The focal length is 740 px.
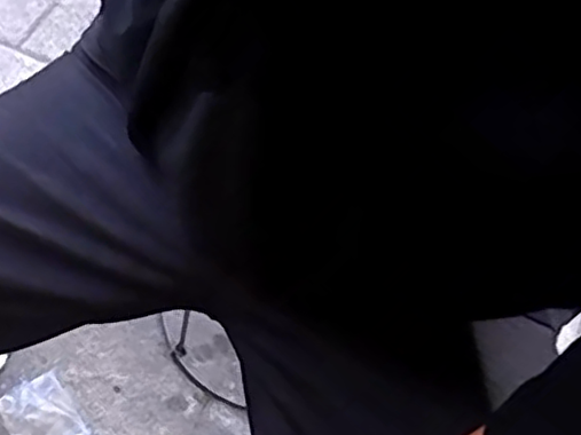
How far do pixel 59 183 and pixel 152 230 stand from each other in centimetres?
8.6

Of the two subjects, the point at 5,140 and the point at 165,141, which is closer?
the point at 165,141

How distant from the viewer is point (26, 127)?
1.741 ft

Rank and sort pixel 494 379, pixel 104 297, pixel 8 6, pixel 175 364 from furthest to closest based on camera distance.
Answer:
pixel 8 6 → pixel 175 364 → pixel 104 297 → pixel 494 379

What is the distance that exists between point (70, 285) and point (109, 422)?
377 mm

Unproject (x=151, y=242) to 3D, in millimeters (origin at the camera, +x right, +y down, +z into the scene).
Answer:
(-90, 15, 473)

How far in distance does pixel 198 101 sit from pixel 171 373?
0.545 metres

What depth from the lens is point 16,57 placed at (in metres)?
1.101

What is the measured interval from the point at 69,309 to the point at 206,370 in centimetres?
38.4

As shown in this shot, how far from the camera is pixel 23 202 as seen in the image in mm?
496

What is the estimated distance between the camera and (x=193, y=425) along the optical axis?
0.835m

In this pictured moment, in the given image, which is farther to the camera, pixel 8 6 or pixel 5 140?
pixel 8 6

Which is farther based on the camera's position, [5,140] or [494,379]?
[5,140]

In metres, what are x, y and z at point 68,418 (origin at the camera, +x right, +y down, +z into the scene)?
(-0.255, 0.231, 0.808)

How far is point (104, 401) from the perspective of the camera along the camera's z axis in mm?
831

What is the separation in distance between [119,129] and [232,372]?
0.440 metres

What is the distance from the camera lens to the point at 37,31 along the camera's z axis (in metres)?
1.129

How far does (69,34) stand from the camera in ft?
3.713

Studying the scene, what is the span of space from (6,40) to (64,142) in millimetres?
691

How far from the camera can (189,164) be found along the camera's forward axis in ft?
1.331

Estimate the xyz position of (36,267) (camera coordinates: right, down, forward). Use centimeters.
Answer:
(-17.4, 3.3, 48.8)

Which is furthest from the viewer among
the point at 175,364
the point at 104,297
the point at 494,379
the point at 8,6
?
the point at 8,6

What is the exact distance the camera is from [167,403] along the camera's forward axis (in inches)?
33.27
